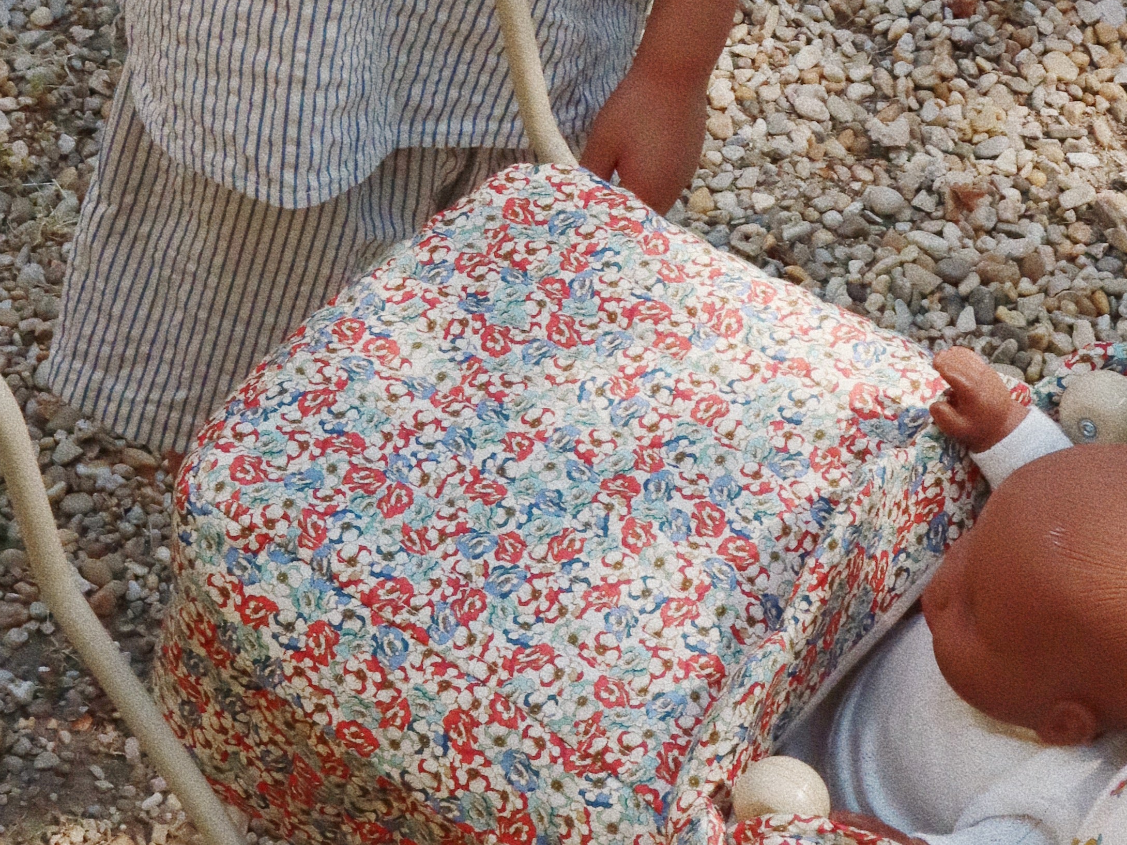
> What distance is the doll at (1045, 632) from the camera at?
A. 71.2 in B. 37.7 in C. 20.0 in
B
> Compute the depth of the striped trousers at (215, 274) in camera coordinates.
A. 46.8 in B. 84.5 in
A
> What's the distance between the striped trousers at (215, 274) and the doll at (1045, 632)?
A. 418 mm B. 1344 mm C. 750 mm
A
